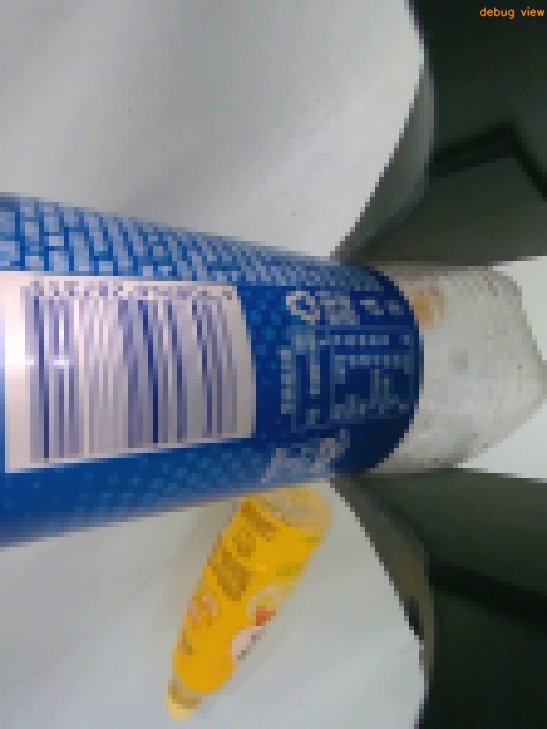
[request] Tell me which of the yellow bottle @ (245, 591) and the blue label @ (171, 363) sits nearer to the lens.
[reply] The blue label.
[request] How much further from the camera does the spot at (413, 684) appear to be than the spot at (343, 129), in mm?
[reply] 73 millimeters.
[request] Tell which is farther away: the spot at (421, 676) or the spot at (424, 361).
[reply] The spot at (421, 676).
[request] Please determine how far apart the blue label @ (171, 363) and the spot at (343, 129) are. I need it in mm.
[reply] 303 millimeters.
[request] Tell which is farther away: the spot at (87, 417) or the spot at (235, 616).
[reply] The spot at (235, 616).
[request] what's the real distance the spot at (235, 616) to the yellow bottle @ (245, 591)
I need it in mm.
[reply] 25 millimeters.
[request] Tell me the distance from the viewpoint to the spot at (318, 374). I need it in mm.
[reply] 84 millimeters.
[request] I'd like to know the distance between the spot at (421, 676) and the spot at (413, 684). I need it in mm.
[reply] 10 millimeters.
